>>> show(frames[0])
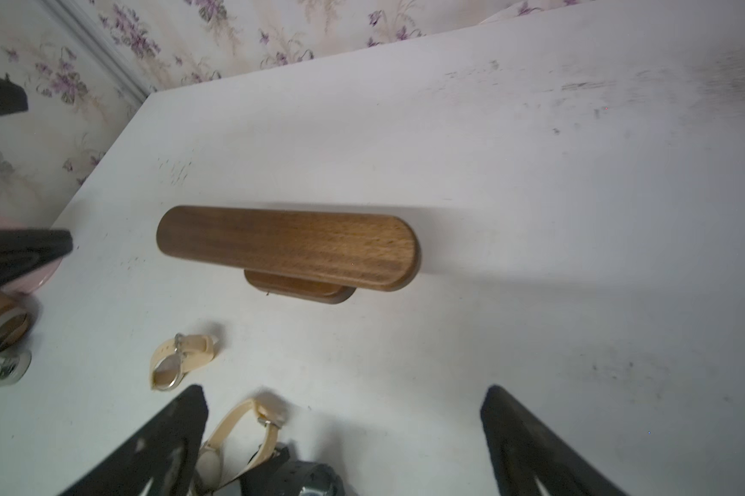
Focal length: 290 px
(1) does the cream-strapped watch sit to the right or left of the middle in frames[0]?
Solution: Left
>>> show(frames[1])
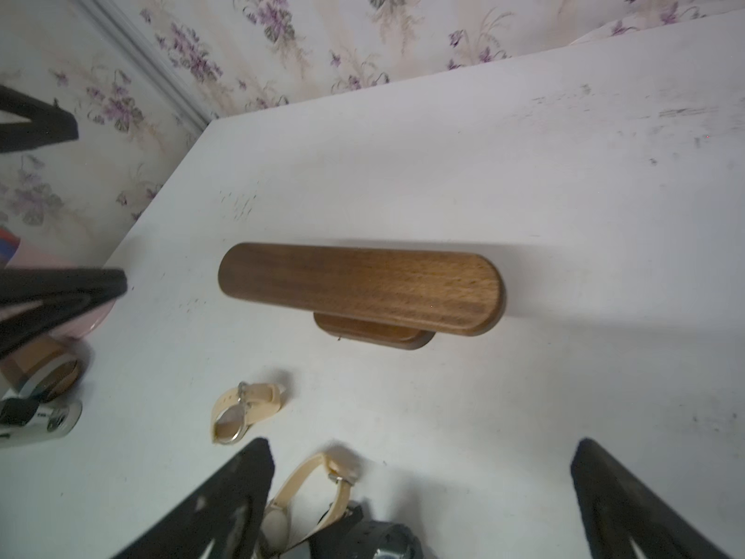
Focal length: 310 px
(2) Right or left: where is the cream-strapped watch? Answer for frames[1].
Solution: Left
